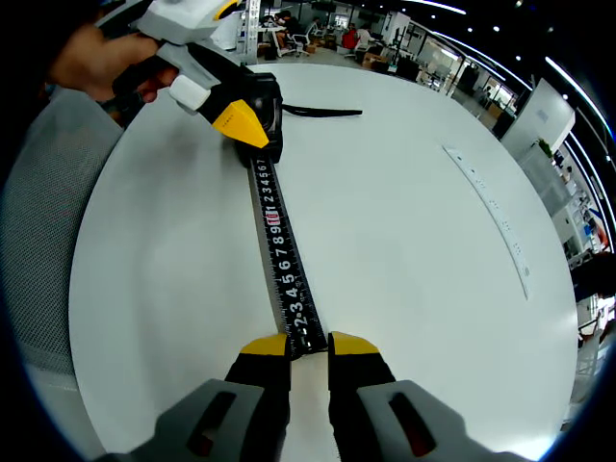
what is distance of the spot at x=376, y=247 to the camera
0.166 meters
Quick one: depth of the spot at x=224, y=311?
0.127 meters
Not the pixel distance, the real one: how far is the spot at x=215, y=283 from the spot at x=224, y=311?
0.022 meters
